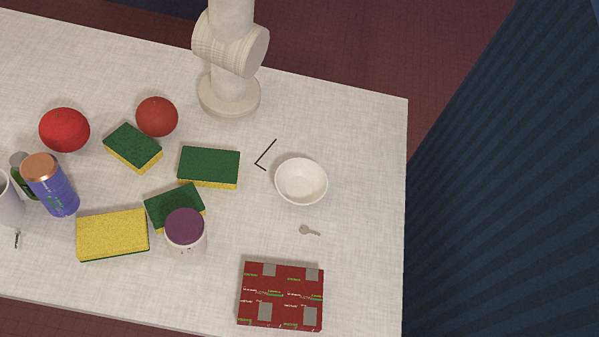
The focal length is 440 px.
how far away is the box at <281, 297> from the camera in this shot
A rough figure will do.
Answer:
It's roughly 720 millimetres from the lens.
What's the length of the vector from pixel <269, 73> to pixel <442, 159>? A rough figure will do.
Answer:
About 443 millimetres.
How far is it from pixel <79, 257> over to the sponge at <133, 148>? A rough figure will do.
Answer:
The distance is about 216 millimetres.
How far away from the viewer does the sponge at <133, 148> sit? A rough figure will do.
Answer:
Roughly 818 millimetres from the viewpoint.
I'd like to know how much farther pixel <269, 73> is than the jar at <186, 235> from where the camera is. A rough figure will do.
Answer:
Roughly 328 millimetres.
